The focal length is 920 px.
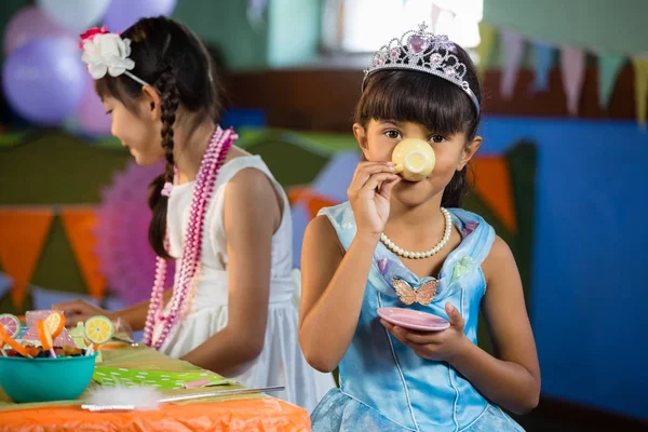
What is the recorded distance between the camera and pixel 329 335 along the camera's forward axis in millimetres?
1443

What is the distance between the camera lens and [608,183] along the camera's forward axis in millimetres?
3770

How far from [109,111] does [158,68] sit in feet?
0.51

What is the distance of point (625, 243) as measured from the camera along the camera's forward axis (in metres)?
3.70

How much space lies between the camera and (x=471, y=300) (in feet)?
5.23

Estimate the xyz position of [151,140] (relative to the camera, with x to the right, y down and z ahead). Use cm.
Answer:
(-38, -17, 205)

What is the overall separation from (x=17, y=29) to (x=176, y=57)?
4.01 meters

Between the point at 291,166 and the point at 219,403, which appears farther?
the point at 291,166

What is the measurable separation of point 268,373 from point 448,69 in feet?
2.82

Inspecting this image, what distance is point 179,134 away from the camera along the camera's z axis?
2.08 meters

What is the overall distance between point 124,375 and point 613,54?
2.84 m

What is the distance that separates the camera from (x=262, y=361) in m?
2.05

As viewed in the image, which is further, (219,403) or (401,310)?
(401,310)

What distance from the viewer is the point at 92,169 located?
3891mm

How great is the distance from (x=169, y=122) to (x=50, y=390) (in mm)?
927

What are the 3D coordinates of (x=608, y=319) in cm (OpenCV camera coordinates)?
(117, 42, 378)

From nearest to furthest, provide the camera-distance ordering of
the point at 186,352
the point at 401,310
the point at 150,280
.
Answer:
the point at 401,310
the point at 186,352
the point at 150,280

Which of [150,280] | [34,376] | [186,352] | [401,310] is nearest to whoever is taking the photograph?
[34,376]

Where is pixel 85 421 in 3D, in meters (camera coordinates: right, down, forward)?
(-0.29, 0.25, 1.12)

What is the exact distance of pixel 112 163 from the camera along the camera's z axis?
3875mm

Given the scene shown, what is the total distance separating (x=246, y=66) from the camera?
22.0ft

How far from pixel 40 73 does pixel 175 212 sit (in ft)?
9.92

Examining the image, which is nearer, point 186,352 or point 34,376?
point 34,376
